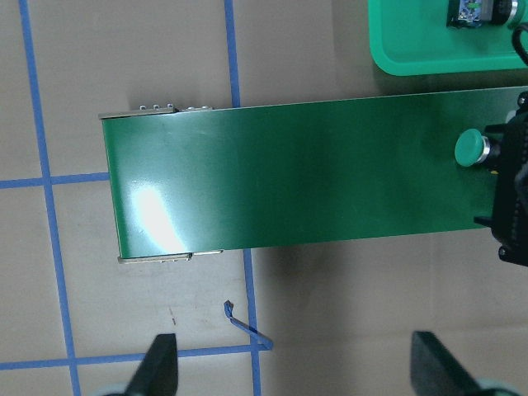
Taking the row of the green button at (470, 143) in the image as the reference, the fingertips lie below it.
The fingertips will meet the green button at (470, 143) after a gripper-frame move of 193 millimeters right, 89 millimeters up and 233 millimeters forward.
